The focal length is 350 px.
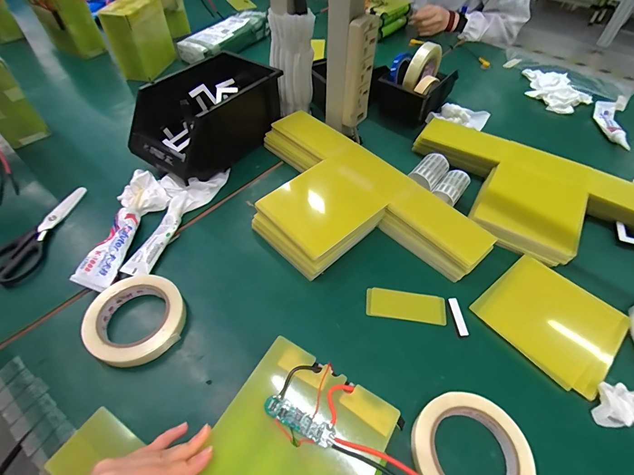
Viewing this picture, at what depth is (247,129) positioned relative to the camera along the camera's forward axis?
615mm

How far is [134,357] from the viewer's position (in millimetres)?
392

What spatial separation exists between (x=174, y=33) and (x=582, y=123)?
1052mm

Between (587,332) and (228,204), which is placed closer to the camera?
(587,332)

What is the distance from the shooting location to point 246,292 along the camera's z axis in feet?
1.565

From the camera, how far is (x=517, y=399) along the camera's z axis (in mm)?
385

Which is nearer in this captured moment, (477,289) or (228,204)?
(477,289)

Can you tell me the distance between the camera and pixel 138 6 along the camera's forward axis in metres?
0.721

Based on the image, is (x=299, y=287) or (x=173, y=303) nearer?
(x=173, y=303)

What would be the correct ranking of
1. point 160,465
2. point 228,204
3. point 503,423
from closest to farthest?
point 160,465 < point 503,423 < point 228,204

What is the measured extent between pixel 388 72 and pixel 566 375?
59.3 centimetres

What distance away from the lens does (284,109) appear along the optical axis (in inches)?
27.16

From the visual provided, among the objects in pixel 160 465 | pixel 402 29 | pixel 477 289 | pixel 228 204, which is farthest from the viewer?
pixel 402 29

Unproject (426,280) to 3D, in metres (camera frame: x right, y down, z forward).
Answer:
(0.153, 0.061, 0.487)

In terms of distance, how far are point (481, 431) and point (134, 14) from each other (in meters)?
0.940

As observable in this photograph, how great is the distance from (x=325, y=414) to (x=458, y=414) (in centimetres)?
16.0

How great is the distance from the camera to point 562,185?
0.535m

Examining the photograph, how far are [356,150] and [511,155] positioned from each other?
0.256 meters

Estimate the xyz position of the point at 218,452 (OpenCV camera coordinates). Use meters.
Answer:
(-0.083, 0.180, 0.290)

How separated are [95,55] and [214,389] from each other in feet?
2.893

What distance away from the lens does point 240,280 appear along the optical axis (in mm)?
489

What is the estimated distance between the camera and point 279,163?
637 mm

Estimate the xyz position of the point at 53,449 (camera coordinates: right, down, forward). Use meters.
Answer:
(-0.265, 0.214, 0.348)
